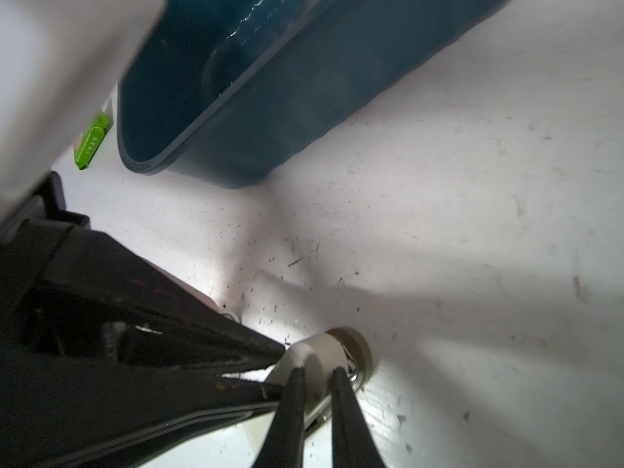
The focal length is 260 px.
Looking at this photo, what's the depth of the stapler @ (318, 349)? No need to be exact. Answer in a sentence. The photo places the stapler @ (318, 349) at a depth of 100 mm.
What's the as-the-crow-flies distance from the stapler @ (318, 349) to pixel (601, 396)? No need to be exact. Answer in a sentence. The distance of the stapler @ (318, 349) from pixel (601, 396) is about 90 mm.
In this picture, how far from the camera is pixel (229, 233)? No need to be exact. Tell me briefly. Pixel (229, 233) has a depth from the camera of 188 mm.
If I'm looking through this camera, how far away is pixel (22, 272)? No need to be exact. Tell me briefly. The distance from the camera to pixel (22, 272) is 65 mm.
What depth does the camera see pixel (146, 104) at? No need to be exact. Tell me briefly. The scene depth at pixel (146, 104) is 178 mm.
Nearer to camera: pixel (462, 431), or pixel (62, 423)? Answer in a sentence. Comparing pixel (462, 431) and pixel (62, 423), the smaller distance from the camera belongs to pixel (62, 423).
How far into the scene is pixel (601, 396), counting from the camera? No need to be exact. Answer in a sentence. From where the picture was taken, pixel (601, 396) is about 80 mm away.
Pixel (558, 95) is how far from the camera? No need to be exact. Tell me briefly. From the lens, pixel (558, 95) is about 96 mm away.
